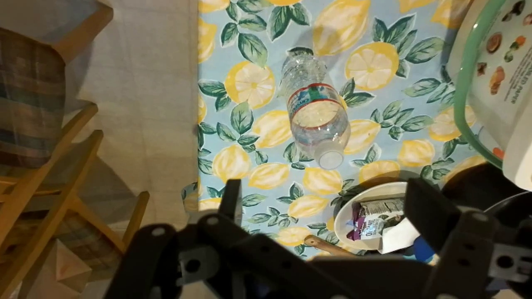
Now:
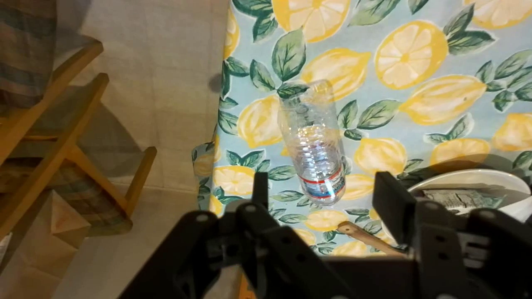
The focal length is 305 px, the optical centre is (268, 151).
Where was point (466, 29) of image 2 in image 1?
[353, 92]
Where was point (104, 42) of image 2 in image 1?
[98, 104]
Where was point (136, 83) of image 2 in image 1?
[128, 136]
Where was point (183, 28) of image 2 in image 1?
[168, 85]
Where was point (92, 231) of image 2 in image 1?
[94, 274]
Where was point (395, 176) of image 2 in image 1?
[338, 193]
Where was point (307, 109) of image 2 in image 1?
[261, 151]
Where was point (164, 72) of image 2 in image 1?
[153, 124]
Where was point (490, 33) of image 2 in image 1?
[369, 93]
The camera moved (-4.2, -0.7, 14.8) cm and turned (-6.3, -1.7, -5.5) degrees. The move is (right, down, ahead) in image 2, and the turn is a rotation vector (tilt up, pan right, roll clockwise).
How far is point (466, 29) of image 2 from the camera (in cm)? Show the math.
Same point in image 1: (353, 92)
Lens distortion: small
With the camera's turn undone = (353, 92) rotated by (6.3, 1.7, 5.5) degrees = (372, 65)
Shift in x = 372 - 466 = -94 px
Pixels from centre = 372 - 268 = 104 px
Depth = (focal length * move right - pixels from centre * move ahead) / shift = (305 * (-4.2) - 104 * 14.8) / (-94) = (-1281 - 1539.2) / (-94) = -2820.2 / (-94) = 30.0 cm
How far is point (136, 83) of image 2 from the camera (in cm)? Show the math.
Same point in image 1: (128, 136)
Lens distortion: small
With the camera's turn undone = (128, 136) rotated by (6.3, 1.7, 5.5) degrees = (141, 90)
Shift in y = 90 - 83 = 7 px, too small to triangulate
Depth: about 125.7 cm
